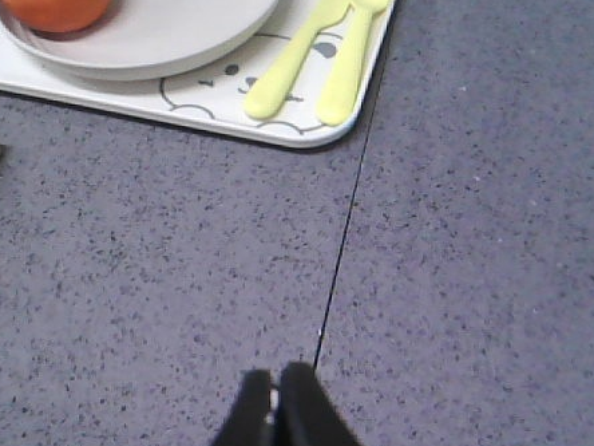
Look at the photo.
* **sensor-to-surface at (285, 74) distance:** 41.6 cm.
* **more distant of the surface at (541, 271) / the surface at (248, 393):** The surface at (541, 271).
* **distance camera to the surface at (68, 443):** 28.0 cm.
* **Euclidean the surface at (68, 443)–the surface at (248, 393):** 21.2 cm.
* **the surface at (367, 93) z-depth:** 41.9 cm.
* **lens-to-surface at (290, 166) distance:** 38.0 cm.
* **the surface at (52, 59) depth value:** 39.2 cm.
